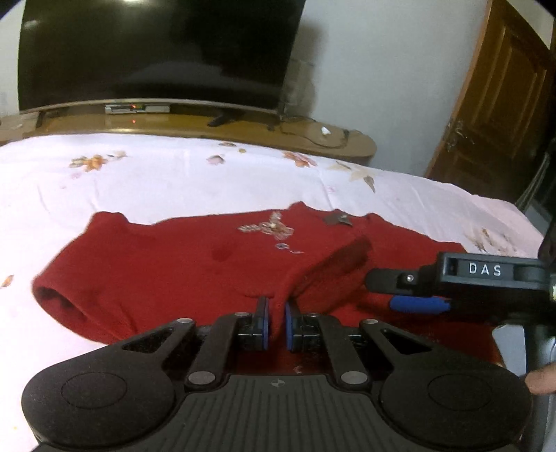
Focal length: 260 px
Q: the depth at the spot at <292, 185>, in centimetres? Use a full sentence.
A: The spot at <292, 185> is at a depth of 42.0 cm.
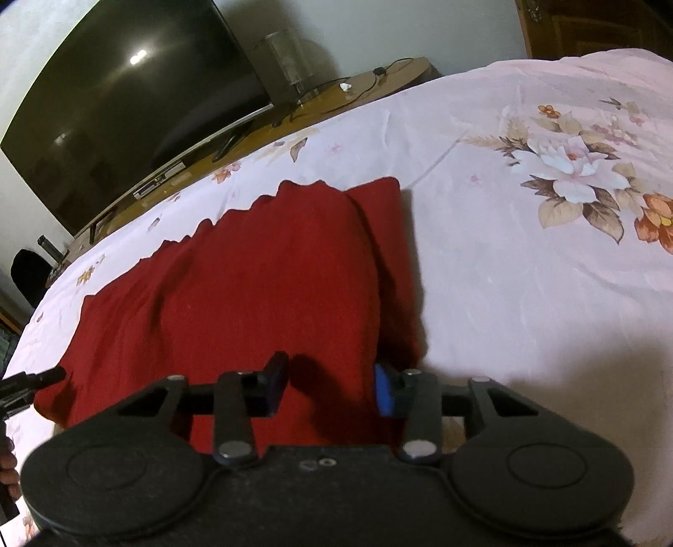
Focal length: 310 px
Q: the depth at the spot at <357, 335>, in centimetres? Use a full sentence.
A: The spot at <357, 335> is at a depth of 15.1 cm.
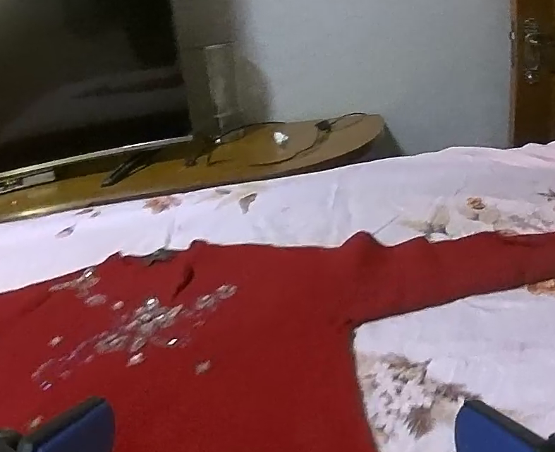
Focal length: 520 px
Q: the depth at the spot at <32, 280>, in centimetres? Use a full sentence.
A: The spot at <32, 280> is at a depth of 67.9 cm.
